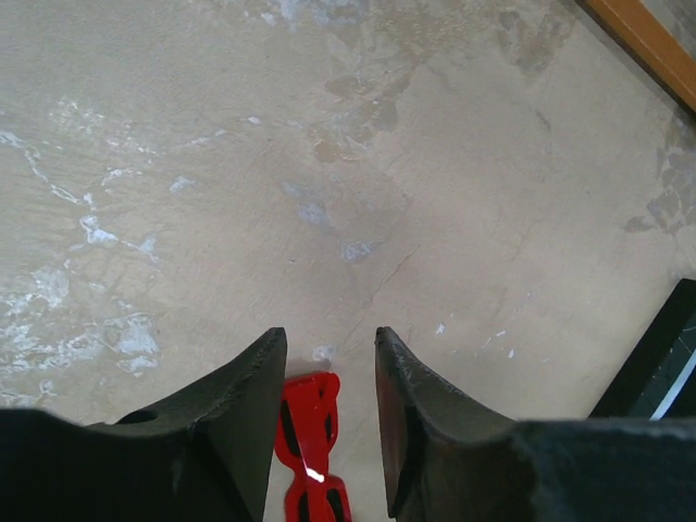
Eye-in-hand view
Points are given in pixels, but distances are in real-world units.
d(point x=545, y=418, point x=22, y=149) - 0.246 m
point x=586, y=44 camera range - 0.294 m
nearer item, point x=545, y=418 vs point x=22, y=149 - Point x=545, y=418
depth gap point x=238, y=69 vs point x=409, y=412 - 0.147 m
point x=81, y=313 distance from viewpoint - 0.219 m
